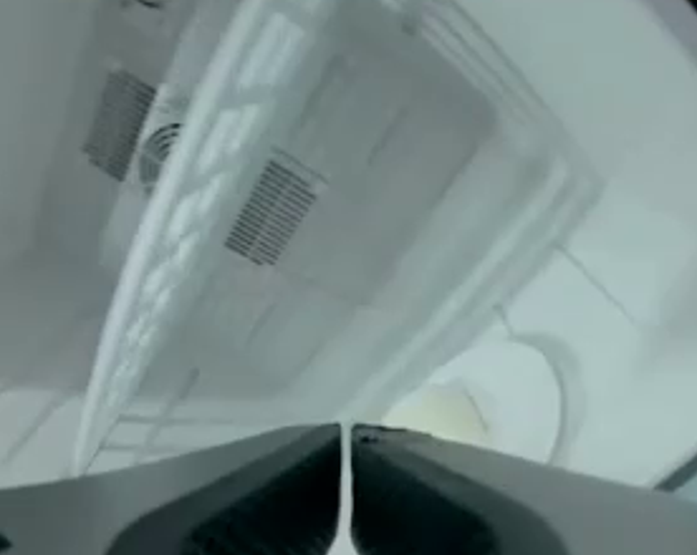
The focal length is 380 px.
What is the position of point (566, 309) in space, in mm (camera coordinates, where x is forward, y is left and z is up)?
(209, -129, -20)

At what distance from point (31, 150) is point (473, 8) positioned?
0.34 metres

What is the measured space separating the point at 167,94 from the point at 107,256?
16.8cm

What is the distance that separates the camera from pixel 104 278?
33.9 cm

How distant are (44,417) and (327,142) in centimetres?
29.9

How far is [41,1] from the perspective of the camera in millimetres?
168

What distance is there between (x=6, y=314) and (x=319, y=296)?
27.8 cm

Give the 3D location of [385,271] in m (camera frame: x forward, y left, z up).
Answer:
(0.317, -0.031, 0.005)

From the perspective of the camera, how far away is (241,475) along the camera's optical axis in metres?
0.07

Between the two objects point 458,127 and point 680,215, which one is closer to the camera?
point 680,215

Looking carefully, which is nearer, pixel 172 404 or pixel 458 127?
pixel 458 127

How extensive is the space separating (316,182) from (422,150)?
84 millimetres

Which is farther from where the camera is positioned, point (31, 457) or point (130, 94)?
point (130, 94)

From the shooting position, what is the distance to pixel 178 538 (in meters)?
0.05

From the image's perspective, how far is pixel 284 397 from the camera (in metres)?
0.39

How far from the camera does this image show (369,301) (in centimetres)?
33.2

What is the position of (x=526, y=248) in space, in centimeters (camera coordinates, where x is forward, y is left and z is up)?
(27.0, -13.3, 2.0)

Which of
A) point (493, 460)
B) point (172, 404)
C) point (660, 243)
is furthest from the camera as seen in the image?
point (172, 404)

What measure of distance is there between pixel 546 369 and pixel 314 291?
19.6cm

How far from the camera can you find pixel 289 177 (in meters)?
0.28

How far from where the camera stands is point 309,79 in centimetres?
24.5

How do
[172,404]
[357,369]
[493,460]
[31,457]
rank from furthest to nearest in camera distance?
1. [357,369]
2. [172,404]
3. [31,457]
4. [493,460]

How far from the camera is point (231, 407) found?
0.35 m
